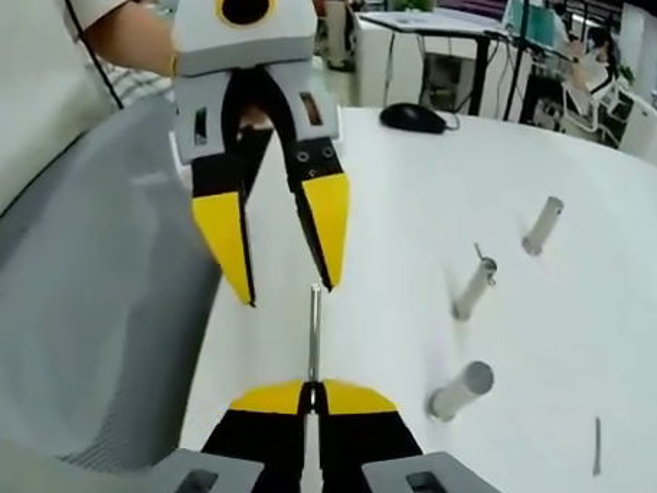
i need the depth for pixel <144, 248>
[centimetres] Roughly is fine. Pixel <144, 248> lies at roughly 23 cm from the camera.
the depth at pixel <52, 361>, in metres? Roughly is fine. The distance from the camera to pixel <52, 361> is 0.13 m.
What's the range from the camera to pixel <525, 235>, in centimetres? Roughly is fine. Pixel <525, 235> is at a depth of 29 cm.
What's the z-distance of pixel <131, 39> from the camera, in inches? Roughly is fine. The distance from the camera to pixel <131, 39> is 8 in.
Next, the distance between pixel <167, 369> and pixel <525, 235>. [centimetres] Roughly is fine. As the crow flies, pixel <167, 369> to pixel <525, 235> is 38 cm.
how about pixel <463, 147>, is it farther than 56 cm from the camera no
